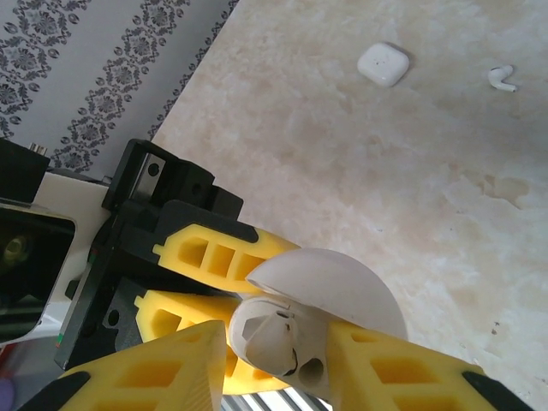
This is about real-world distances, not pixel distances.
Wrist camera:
The estimated distance from the spot at pixel (x=64, y=360) to the spot at pixel (x=189, y=104) is 52.6 cm.
Checking the spot at pixel (x=450, y=156) against the spot at pixel (x=189, y=104), the farther from the camera turns out to be the spot at pixel (x=189, y=104).
Taking depth into account, the spot at pixel (x=389, y=363) and the spot at pixel (x=133, y=378) are 5.3 cm apart.
